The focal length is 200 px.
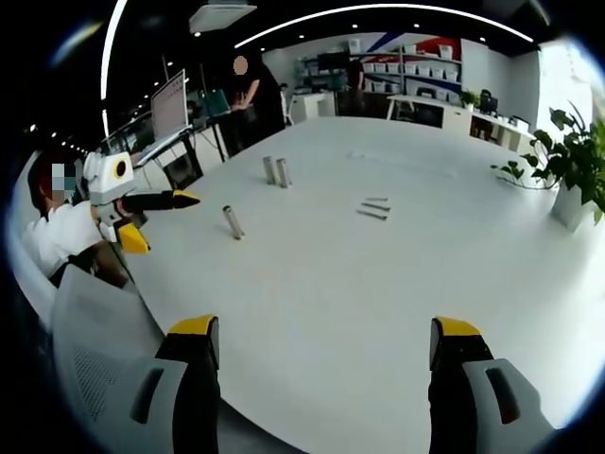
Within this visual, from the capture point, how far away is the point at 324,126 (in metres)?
0.862

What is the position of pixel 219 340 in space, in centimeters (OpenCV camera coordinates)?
(-11.3, 13.1, 19.4)

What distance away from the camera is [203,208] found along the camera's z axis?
42.8 cm

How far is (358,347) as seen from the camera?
0.177 m

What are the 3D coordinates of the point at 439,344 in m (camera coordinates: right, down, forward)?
(0.060, 0.055, 0.072)

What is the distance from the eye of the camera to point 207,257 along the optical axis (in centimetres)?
30.2

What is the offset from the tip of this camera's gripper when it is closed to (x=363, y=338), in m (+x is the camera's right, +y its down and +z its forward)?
(0.047, 0.050, 0.059)

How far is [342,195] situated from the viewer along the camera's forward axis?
384 mm

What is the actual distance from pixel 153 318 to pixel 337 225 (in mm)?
342

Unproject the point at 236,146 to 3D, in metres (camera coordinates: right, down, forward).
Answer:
(-0.955, -1.043, 2.169)

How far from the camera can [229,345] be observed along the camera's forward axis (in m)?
0.190

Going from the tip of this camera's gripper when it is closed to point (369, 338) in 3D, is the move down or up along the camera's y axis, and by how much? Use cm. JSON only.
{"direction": "down", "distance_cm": 5.0}

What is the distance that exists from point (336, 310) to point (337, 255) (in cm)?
8.3

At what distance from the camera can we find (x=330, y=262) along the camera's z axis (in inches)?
10.53

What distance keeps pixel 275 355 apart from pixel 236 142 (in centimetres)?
247.7

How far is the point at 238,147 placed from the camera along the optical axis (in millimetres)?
2186

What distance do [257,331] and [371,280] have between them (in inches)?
5.88

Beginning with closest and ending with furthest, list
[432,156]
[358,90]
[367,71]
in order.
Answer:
1. [432,156]
2. [358,90]
3. [367,71]

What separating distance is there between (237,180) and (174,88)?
545 millimetres

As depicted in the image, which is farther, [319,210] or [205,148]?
[205,148]

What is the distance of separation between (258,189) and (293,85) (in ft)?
18.725

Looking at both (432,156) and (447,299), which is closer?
(447,299)

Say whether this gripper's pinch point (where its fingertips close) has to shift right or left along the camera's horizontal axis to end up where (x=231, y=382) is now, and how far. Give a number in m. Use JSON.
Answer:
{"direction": "left", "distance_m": 0.094}

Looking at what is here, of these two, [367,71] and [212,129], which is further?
[367,71]

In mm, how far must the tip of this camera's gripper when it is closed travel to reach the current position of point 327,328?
85

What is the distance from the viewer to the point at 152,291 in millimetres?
254

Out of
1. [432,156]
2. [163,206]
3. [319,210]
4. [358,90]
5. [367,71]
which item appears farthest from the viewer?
[367,71]
